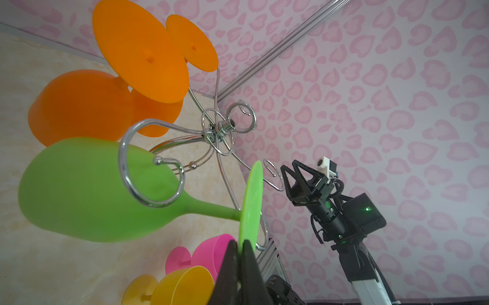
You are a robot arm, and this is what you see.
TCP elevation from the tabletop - 36.2 centimeters.
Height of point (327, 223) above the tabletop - 33.1 centimeters.
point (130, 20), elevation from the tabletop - 34.2 centimeters.
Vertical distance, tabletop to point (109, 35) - 33.6 centimeters.
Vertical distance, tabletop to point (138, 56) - 33.5 centimeters.
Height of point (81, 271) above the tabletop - 0.0 centimeters.
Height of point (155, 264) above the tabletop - 0.0 centimeters.
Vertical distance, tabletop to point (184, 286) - 10.1 centimeters.
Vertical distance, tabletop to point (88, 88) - 25.7 centimeters.
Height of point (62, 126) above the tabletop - 21.2 centimeters.
